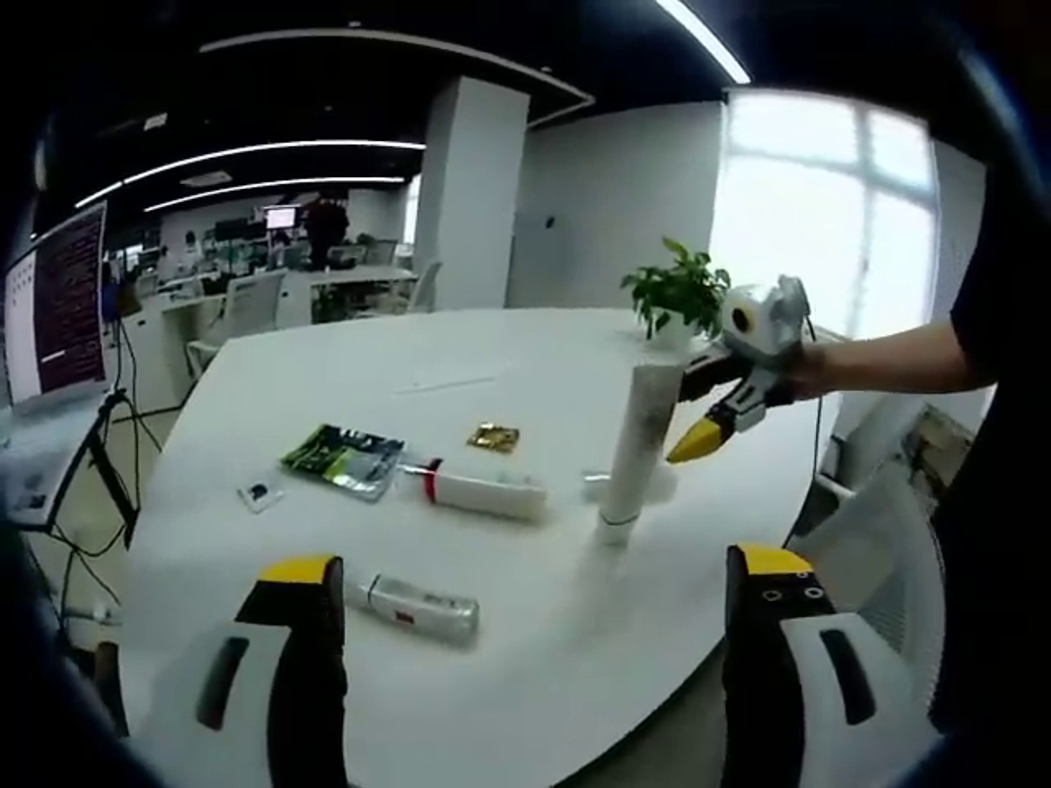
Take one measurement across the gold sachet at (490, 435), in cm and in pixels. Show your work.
Actual span ≈ 6.2 cm
Edges: (474, 432), (516, 442)
Span in the image = √((516 − 474)² + (442 − 432)²) = 43 px
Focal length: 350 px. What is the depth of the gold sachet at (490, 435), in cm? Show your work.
Depth = focal length × actual span / span in the image = 350 × 6.2 / 43 = 50.5 cm
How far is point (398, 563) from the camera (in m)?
0.27
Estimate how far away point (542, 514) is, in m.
0.36
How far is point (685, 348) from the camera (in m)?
1.10
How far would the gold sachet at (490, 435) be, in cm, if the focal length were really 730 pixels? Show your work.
Depth = focal length × actual span / span in the image = 730 × 6.2 / 43 = 105.3 cm
